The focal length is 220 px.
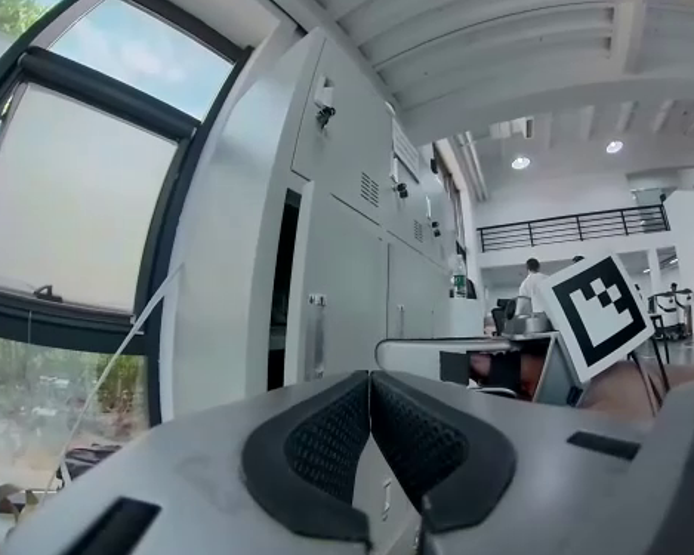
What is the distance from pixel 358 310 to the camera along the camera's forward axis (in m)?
0.389

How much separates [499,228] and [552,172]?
2.159m

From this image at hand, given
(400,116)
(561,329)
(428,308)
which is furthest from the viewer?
(400,116)

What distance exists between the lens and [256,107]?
1.326 ft

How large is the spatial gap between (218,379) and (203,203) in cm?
42.5

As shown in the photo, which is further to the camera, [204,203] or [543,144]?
[543,144]

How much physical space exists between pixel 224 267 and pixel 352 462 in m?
0.308

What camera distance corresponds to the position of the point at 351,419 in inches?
3.58

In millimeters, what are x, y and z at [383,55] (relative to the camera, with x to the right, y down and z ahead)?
(236, -1559, 1138)

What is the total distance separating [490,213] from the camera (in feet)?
18.035

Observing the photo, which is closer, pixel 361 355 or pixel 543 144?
pixel 361 355

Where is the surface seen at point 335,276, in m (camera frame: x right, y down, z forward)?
(-0.018, -0.002, 0.339)

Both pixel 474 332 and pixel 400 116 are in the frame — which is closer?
pixel 474 332

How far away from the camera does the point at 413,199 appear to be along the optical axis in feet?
2.214

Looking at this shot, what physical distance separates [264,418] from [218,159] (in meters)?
0.644

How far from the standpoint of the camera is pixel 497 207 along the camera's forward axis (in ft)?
17.565

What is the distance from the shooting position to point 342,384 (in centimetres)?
9.6

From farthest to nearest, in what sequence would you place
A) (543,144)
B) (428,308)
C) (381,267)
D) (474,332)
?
(543,144), (474,332), (428,308), (381,267)

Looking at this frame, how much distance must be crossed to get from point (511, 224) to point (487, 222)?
2.211 feet

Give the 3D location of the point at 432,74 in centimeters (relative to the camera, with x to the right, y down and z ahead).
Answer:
(62.3, -151.5, 122.3)

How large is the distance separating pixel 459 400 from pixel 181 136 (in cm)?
114.2

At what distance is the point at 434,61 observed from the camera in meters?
1.115

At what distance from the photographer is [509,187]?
506.1cm
